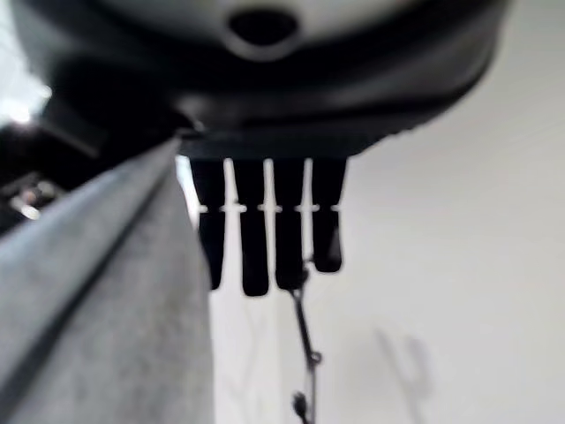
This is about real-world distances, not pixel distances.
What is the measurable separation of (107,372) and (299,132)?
0.254ft

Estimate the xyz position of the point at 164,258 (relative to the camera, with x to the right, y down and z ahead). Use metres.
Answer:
(-0.033, 0.011, 0.076)

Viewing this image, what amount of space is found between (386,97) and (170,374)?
3.63 inches

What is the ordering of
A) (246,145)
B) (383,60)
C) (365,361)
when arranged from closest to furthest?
(383,60)
(246,145)
(365,361)

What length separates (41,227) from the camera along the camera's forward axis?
5.3 cm

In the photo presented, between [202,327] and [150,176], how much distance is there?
0.180 ft

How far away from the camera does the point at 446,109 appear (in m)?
0.07

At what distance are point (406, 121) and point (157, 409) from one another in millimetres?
121

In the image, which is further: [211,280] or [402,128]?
[211,280]

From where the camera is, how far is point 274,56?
52mm

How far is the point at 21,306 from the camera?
0.165ft

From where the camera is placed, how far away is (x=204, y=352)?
90 mm

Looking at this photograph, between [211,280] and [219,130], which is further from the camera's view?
[211,280]

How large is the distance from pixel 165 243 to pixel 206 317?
33mm

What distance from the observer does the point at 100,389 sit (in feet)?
0.21

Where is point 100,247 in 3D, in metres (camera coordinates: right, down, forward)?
(-0.041, 0.006, 0.060)

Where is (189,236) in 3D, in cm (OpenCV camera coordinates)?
(-2.9, 0.5, 8.2)

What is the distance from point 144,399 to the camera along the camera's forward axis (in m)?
0.07

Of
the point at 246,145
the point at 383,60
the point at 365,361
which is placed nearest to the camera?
the point at 383,60

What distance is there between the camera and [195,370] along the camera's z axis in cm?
7.9

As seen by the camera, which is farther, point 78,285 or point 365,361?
point 365,361

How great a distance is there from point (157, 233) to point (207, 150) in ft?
0.09

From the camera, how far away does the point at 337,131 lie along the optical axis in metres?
0.07
